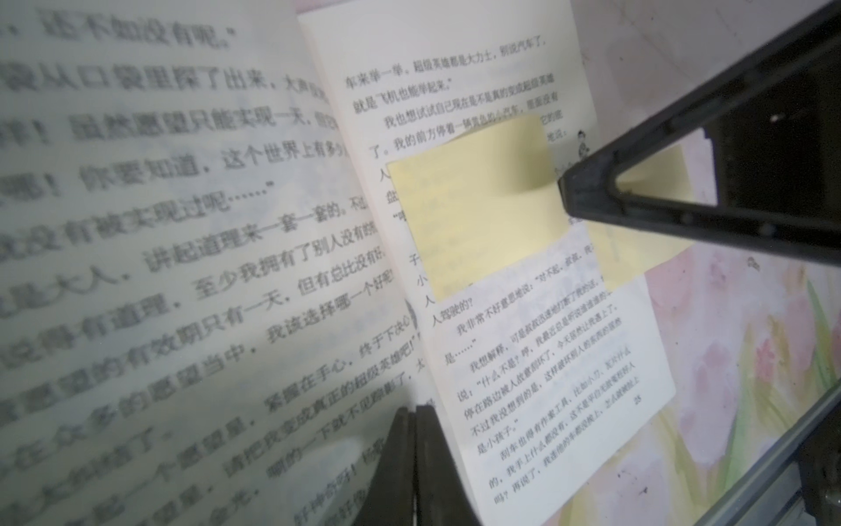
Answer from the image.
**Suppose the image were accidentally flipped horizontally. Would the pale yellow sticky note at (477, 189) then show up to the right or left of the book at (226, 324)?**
Left.

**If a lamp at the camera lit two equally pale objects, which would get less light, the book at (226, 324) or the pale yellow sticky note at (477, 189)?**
The pale yellow sticky note.

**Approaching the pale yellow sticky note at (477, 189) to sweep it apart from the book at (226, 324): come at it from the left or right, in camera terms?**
Left.

